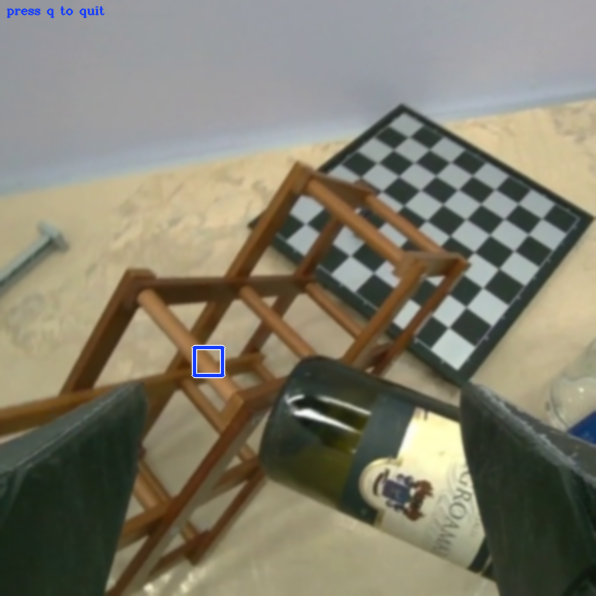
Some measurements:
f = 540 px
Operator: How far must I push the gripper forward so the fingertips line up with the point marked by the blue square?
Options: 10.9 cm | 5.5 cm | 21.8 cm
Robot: 10.9 cm
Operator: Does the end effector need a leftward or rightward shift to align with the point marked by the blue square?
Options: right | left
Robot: left
